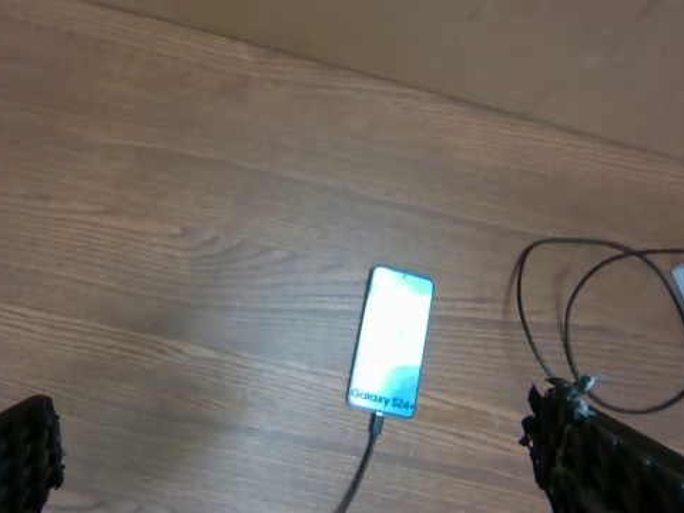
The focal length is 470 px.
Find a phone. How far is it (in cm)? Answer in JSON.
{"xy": [385, 384], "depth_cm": 50.2}
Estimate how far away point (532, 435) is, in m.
0.10
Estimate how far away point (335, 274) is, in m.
0.53
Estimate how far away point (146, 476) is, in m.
0.46
